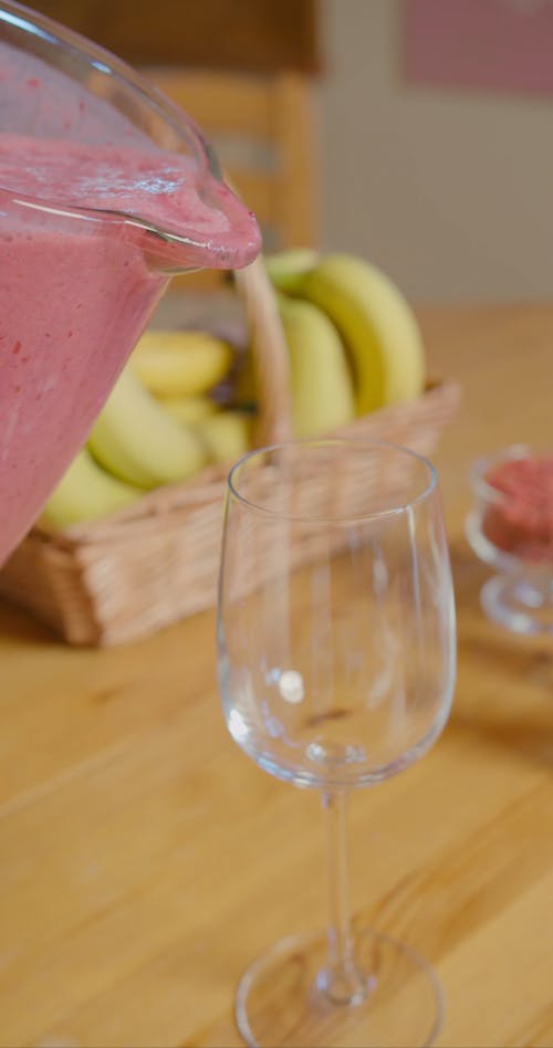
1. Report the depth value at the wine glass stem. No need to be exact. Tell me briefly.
Relative to the camera, the wine glass stem sits at a depth of 0.61m.
